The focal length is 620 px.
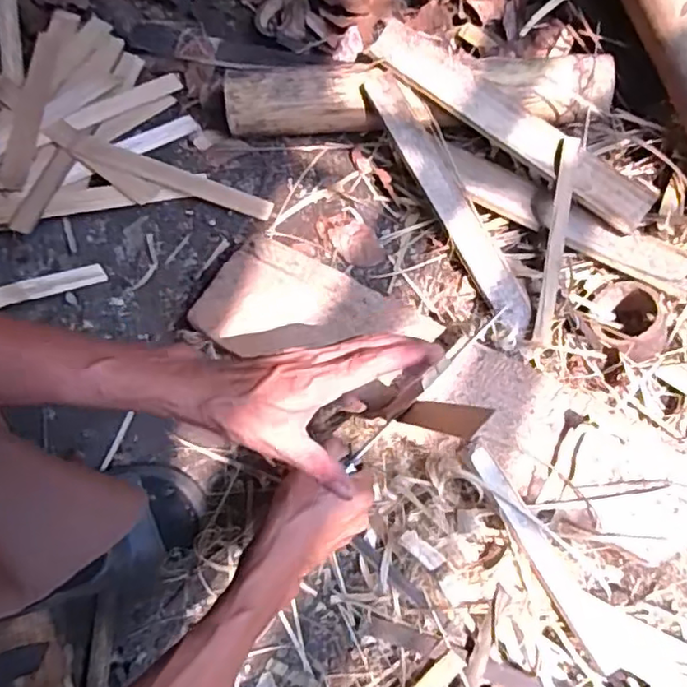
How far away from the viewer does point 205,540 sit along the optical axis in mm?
610

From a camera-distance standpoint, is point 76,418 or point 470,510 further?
point 76,418

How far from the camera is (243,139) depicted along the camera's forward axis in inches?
30.47

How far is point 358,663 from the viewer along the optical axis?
58.1 cm

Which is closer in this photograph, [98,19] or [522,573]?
[522,573]

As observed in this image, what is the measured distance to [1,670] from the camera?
45.4cm

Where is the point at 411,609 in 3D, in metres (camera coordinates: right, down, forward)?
(0.067, 0.255, 0.578)

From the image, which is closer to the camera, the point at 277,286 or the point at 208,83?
the point at 277,286

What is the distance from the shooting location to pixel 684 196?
661 millimetres

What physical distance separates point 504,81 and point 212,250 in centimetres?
37.8

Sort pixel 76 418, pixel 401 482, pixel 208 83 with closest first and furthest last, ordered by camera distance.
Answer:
pixel 401 482 < pixel 76 418 < pixel 208 83

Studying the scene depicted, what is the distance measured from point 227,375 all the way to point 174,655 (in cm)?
18.2

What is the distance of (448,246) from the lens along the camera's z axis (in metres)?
0.679

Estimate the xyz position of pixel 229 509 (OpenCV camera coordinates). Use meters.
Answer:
(-0.110, 0.167, 0.632)

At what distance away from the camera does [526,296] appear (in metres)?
0.660

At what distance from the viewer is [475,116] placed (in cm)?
68.2

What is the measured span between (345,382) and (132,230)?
0.446 m

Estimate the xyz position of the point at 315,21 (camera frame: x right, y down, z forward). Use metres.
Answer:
(-0.031, -0.410, 0.829)

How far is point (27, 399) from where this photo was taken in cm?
40.5

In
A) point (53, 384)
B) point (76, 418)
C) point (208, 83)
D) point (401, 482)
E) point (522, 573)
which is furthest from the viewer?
point (208, 83)

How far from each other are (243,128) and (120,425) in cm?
35.5

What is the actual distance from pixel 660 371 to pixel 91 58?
76.2cm

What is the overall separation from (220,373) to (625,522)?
0.388 metres
